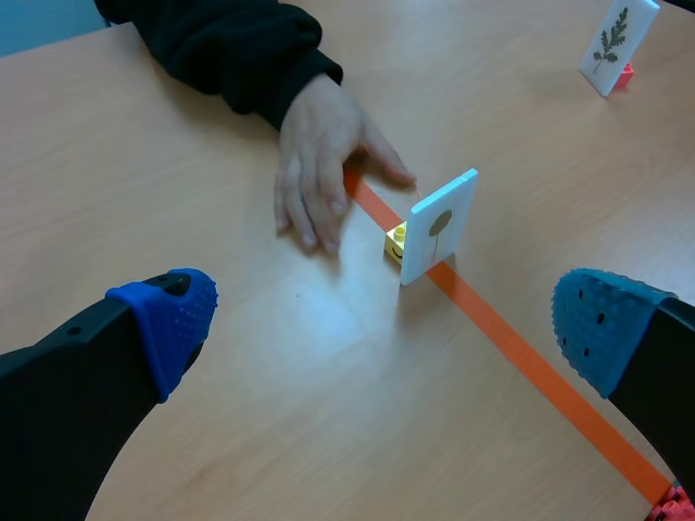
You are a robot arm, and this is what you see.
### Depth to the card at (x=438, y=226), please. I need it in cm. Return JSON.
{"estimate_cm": 28.3}

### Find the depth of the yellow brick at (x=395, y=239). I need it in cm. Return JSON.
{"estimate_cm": 32.0}

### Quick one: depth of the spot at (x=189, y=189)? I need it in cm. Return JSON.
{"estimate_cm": 35.5}

